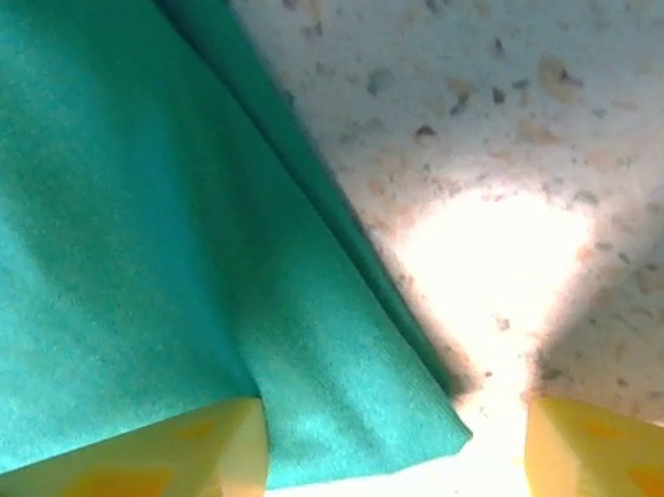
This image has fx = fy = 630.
Prompt: Is moving up or moving down in the wrist cam view what aims the gripper at the teal cloth at (117, 244)?
Response: Up.

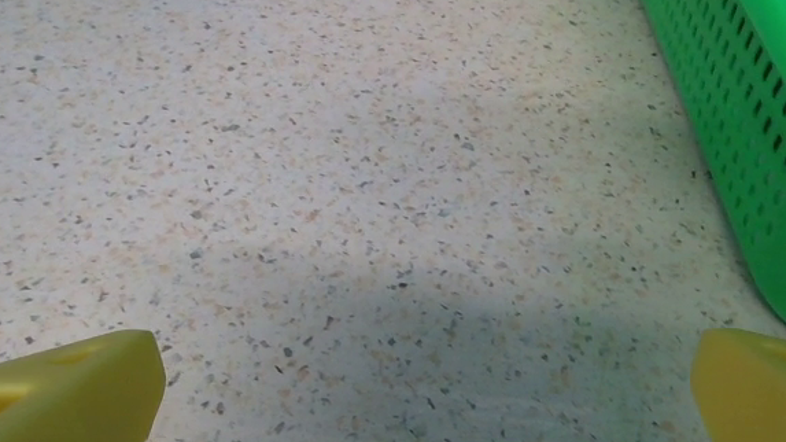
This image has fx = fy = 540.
Prompt: Is moving up or moving down in the wrist cam view what aims the gripper at the basket at (761, 69)?
Response: Up.

